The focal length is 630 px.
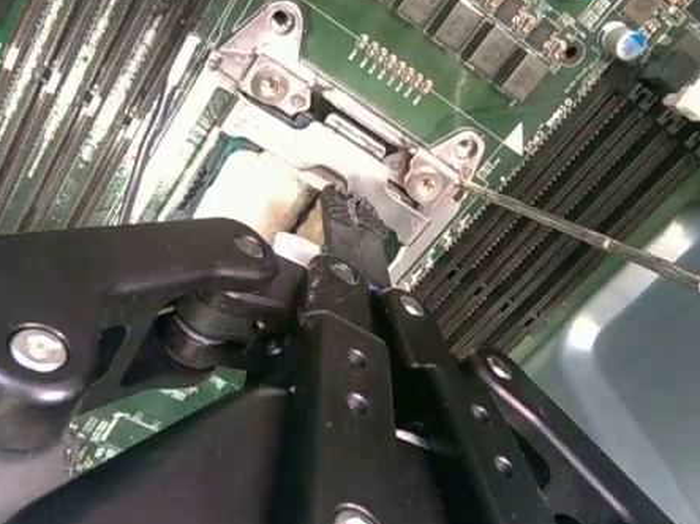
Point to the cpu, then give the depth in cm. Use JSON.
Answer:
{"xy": [250, 193], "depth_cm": 15.5}

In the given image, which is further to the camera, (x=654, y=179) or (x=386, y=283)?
(x=654, y=179)

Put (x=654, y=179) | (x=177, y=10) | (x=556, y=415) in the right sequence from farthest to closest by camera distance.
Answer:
1. (x=654, y=179)
2. (x=177, y=10)
3. (x=556, y=415)

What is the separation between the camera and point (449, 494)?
0.08 meters

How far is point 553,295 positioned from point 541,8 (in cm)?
8.1

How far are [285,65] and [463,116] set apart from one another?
4.6 cm

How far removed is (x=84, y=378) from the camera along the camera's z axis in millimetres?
67

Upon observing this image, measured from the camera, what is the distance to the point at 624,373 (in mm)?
175

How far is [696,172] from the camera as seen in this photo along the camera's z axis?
172mm

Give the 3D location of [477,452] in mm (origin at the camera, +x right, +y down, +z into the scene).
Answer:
(17, 25, 85)

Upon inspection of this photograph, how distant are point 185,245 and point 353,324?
0.099 feet

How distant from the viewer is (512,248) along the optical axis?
0.570 feet

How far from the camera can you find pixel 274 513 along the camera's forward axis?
0.07 meters

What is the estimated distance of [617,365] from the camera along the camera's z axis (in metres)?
0.18

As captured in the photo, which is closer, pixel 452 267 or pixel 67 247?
pixel 67 247

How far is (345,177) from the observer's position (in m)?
0.16

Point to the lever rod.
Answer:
[583, 234]

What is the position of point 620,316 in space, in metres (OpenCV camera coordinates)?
(0.077, 0.016, 0.187)

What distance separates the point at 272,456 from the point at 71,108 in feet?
0.36
